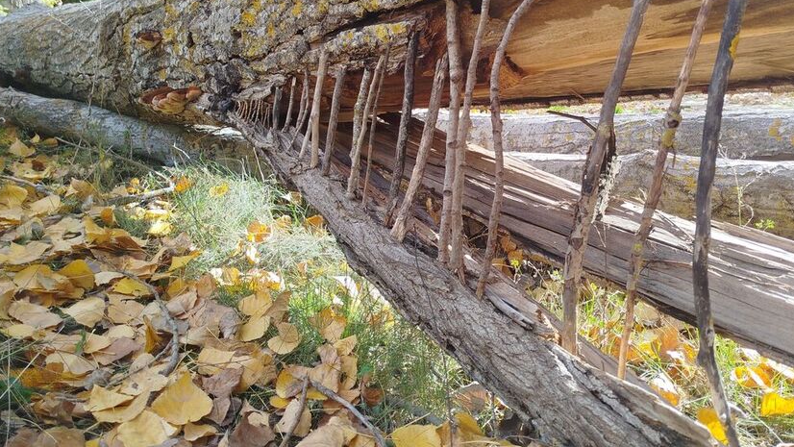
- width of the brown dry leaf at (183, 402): 3 inches
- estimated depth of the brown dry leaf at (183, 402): 38 inches
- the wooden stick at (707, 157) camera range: 28 inches
